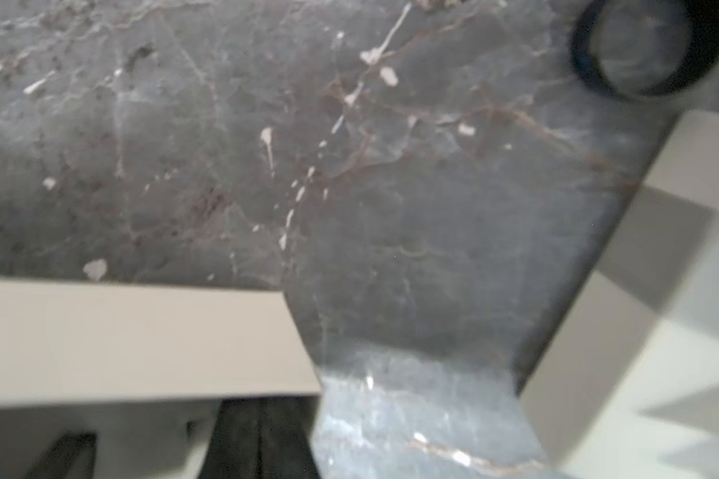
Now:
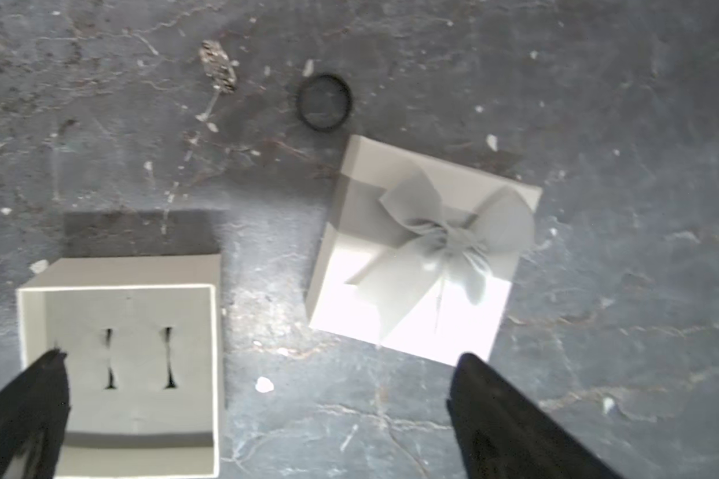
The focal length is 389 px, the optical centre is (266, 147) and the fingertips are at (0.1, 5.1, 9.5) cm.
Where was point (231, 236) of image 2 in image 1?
[399, 268]
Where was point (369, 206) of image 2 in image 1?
out of view
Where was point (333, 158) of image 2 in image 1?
[630, 154]
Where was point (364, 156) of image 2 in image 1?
out of view
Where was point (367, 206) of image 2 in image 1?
out of view
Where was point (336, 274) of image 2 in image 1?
[634, 392]
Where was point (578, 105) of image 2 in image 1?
out of view
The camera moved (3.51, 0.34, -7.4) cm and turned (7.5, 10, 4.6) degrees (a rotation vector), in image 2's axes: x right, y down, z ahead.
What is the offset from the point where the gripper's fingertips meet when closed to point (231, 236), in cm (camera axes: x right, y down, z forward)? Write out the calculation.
Match in image 1: (399, 268)
Lens distortion: small
Without the rotation = (399, 268) rotated by (-7.5, -10, -4.6) degrees = (342, 311)
Shift in x = 342 - 231 = 111 px
Pixels from centre = 342 - 266 = 76 px
Depth = (focal length * move right - pixels from centre * move ahead) / shift = (389 * 3.51 - 76 * (-7.4)) / 111 = (1365.39 - (-562.4)) / 111 = 1927.79 / 111 = 17.4 cm
Right of the camera: about -1.5 cm
Down from the camera: about 3.7 cm
Offset = (right, down, depth) - fingertips = (-1.5, 3.7, 17.4) - (0.1, 5.1, 9.5) = (-1.6, -1.4, 7.9) cm
Would closing now pinch that exact spot? no
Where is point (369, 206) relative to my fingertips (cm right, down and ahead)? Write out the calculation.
Match in image 1: out of view, so can't triangulate
Depth: about 15.3 cm
Right of the camera = (x - centre x) * depth / focal length = (369 - 266) * 15.3 / 389 = 4.1 cm
Down from the camera = (y - centre y) * depth / focal length = (206 - 147) * 15.3 / 389 = 2.3 cm
Offset = (right, down, depth) - fingertips = (4.1, 2.3, 15.3) - (0.1, 5.1, 9.5) = (4.0, -2.8, 5.8) cm
Would closing now pinch that exact spot? no
